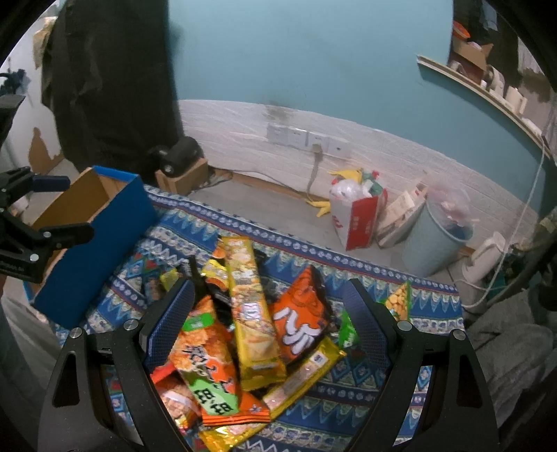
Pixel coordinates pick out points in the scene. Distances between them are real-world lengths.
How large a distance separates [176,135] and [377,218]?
1.05m

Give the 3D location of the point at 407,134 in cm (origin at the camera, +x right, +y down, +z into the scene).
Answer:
(48.9, -32.2, 60.0)

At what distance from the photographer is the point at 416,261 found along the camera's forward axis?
69.4 cm

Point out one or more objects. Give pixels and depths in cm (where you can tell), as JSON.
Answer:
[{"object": "orange-and-green packet", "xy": [205, 369], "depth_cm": 16.9}, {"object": "red-and-white bag", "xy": [355, 219], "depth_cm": 68.5}, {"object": "pale blue bin", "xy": [439, 240], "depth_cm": 55.8}, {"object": "patterned cloth", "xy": [366, 400]}, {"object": "long yellow packet", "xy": [252, 306], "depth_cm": 22.8}]

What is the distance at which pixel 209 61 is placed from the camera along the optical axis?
27.03 inches

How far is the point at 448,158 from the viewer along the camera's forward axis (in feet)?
1.84

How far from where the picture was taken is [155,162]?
93.7 centimetres

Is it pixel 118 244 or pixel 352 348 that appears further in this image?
pixel 118 244

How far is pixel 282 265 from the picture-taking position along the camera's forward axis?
34.7 cm

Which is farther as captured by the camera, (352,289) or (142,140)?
(142,140)

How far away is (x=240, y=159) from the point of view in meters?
1.01

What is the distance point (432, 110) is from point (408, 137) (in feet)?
0.48

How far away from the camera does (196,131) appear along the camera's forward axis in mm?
988

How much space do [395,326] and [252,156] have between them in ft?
3.22

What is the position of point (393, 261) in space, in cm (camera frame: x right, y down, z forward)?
(50.8, 14.9, 77.1)

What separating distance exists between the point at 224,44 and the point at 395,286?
3.124ft

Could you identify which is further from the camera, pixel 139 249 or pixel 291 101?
pixel 291 101

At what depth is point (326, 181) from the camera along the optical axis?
0.90 meters
